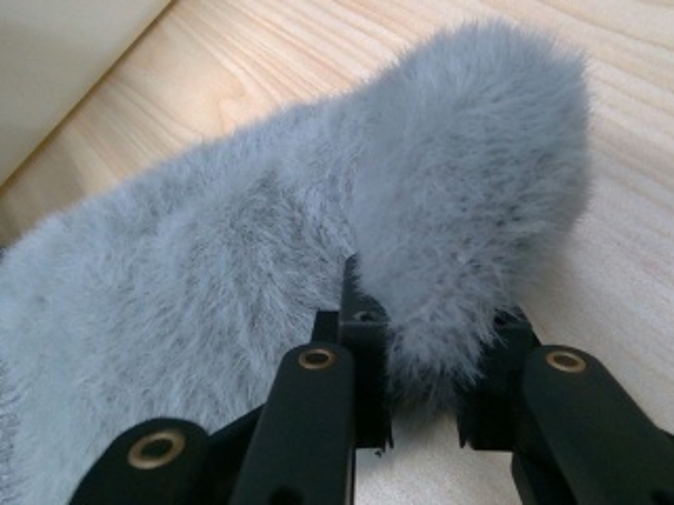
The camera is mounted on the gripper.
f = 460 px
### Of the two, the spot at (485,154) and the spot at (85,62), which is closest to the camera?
The spot at (485,154)

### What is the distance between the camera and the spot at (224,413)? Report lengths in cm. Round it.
12 centimeters

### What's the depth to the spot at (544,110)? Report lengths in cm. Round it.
8 centimeters

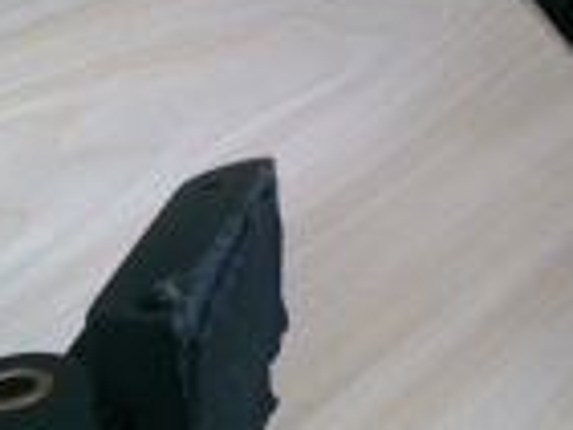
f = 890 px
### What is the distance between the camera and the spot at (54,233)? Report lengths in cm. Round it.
25 centimeters

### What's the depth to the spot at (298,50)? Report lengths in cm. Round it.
30 centimeters

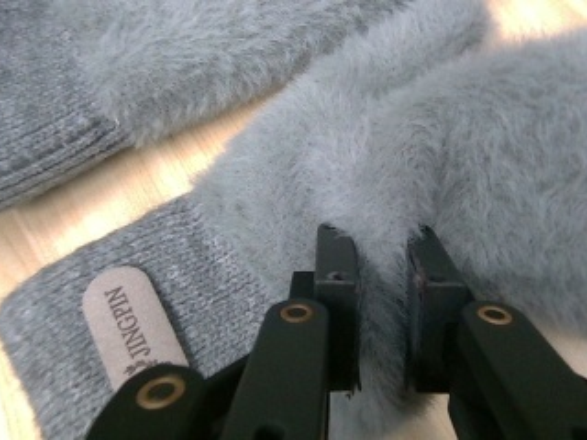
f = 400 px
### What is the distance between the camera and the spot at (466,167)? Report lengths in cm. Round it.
8 centimeters

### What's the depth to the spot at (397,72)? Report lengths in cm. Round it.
10 centimeters

